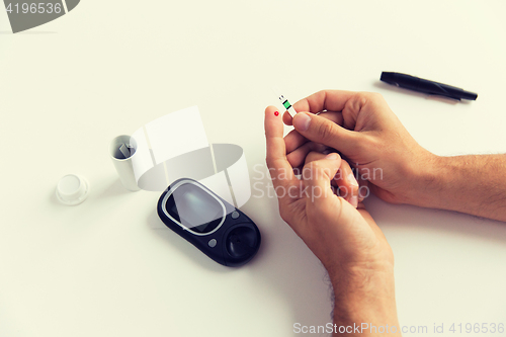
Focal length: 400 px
So how long's the black glucometer body, in metres?
0.099 metres

Find the true width of the white cap at x=72, y=189. [metres]
0.032 metres

To pick up the black glucometer body, how wide is it across, in metres?
0.049 metres

Next: overall length of the black pen. [metres]
0.109 metres

What is the direct line distance between the white cap at x=72, y=189 and the black pen at x=426, y=86, in metres?
0.387 metres

Which is further off, the black pen or the white cap at x=72, y=189?
the black pen

Tell me how far into the scene the black glucometer body sits, measured from the camera. [metres]
0.361 metres

